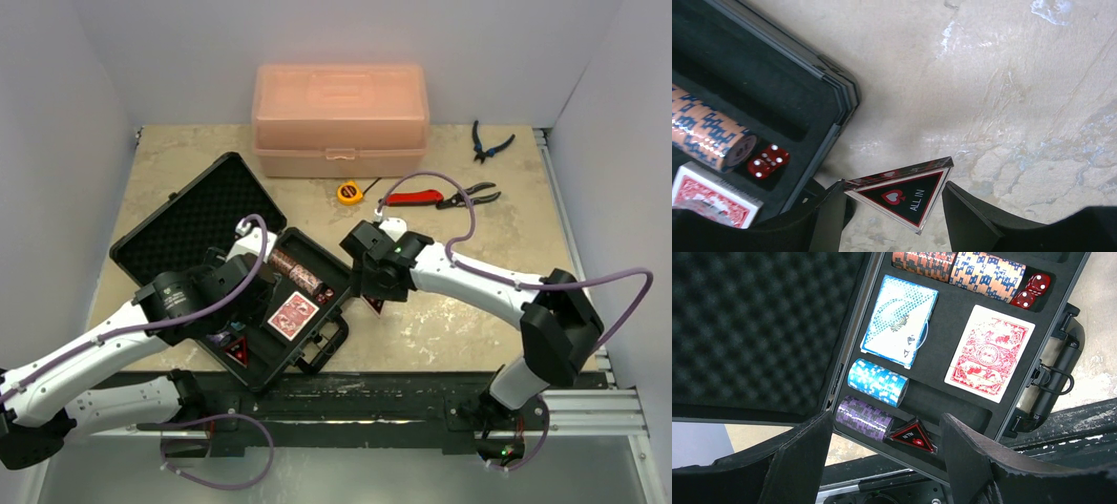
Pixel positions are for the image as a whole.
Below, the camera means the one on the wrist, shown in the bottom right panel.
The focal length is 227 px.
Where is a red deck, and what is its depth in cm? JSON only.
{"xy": [989, 352], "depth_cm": 24.2}
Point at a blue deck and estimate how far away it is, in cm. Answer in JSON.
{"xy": [900, 320], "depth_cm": 25.7}
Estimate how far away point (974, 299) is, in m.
0.248
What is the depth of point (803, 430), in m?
0.106
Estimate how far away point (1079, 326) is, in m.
0.250
